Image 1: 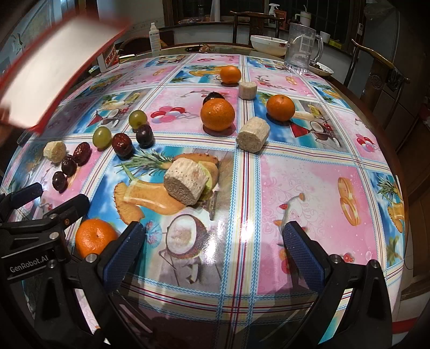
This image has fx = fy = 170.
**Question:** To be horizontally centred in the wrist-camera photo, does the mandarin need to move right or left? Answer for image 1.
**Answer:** Left.

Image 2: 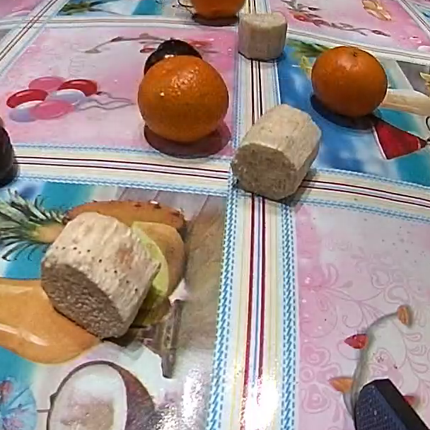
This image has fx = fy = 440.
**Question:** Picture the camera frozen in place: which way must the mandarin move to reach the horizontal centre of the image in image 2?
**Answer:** Left.

